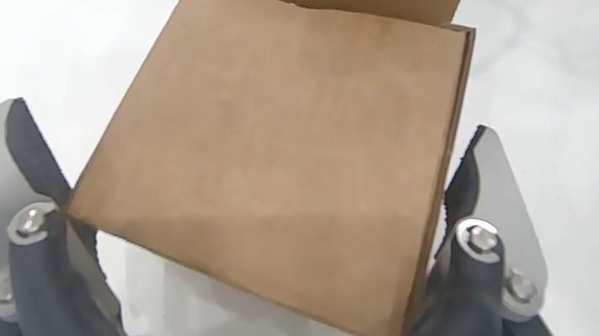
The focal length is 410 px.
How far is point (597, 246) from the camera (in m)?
0.15
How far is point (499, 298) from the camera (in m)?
0.07
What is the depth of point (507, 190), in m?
0.10
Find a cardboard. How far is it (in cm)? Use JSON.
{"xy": [275, 147], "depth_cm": 10.0}
